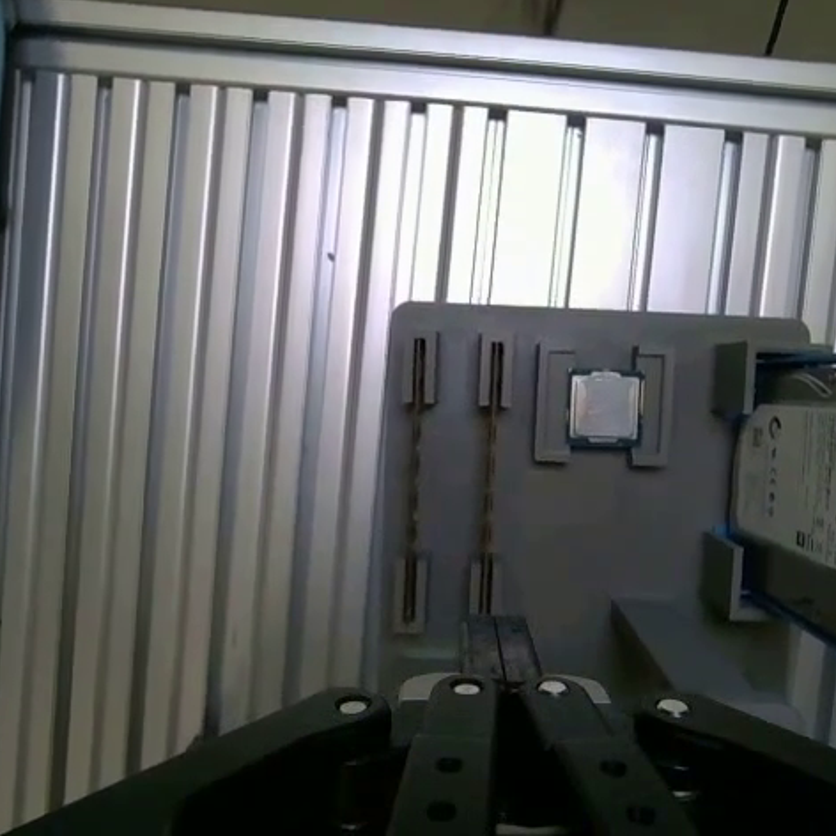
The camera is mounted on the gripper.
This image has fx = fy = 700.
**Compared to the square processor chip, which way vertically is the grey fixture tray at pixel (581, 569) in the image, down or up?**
Down.

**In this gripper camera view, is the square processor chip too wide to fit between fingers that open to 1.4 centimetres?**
Yes.

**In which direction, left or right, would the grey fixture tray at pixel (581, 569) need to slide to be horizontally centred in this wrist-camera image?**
Left.

